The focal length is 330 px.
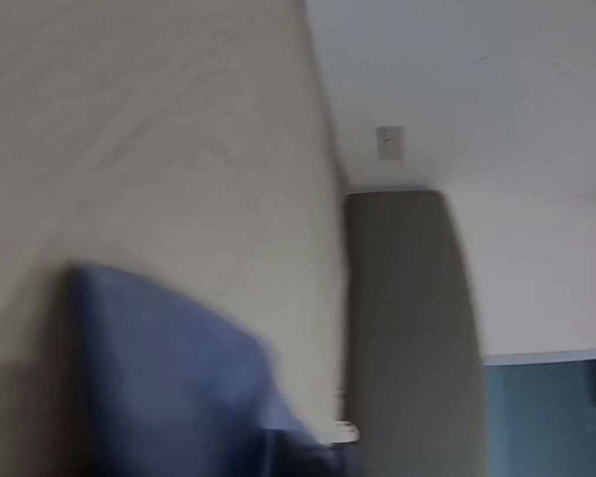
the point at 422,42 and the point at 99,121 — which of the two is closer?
the point at 99,121

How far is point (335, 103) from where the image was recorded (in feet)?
4.33

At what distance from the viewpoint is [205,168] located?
6.50 inches

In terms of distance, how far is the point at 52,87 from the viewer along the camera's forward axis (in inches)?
2.76

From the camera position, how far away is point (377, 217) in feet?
4.83

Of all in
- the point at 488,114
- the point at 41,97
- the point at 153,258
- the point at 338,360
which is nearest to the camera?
the point at 41,97

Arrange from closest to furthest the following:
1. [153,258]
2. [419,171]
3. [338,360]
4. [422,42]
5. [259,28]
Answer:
[153,258]
[259,28]
[338,360]
[422,42]
[419,171]

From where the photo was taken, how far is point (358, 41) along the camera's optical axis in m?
1.11

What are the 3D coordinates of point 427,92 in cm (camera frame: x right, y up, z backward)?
(54.6, 59.2, -123.7)

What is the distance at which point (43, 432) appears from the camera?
0.181 ft

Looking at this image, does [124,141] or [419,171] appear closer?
[124,141]

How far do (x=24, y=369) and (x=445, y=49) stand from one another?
143.6cm

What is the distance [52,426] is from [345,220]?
1435mm

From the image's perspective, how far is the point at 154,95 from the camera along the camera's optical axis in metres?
0.12

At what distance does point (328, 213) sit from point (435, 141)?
91.4cm

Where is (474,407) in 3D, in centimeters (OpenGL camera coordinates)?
(58.4, -48.8, -87.2)

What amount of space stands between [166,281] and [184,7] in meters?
0.15

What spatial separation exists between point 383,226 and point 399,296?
1.176 ft

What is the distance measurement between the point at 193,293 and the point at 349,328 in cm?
105.9

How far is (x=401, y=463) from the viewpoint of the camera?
805mm

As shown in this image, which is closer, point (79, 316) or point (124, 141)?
point (79, 316)

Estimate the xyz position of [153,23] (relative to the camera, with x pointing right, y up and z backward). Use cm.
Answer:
(-5.9, 10.2, -12.3)

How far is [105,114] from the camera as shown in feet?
0.31
